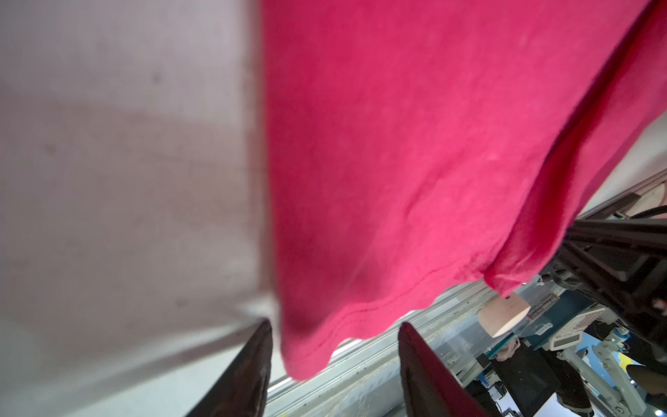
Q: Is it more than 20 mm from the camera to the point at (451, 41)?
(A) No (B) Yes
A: B
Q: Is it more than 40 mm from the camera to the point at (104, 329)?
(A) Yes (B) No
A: A
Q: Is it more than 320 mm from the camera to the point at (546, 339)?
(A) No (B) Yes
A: B
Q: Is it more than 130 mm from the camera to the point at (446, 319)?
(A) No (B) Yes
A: B
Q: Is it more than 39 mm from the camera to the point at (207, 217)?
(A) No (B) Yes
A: B
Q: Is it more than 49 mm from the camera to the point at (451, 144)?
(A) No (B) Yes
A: B
